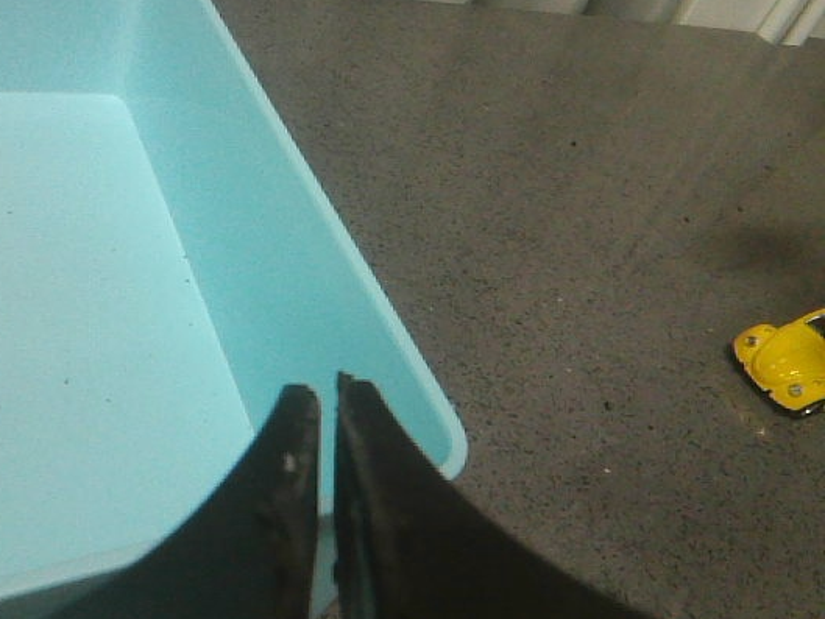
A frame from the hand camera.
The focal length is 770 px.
What's the fingertip-to-target distance if the target is the yellow beetle?
a) 525 mm b) 358 mm c) 770 mm
b) 358 mm

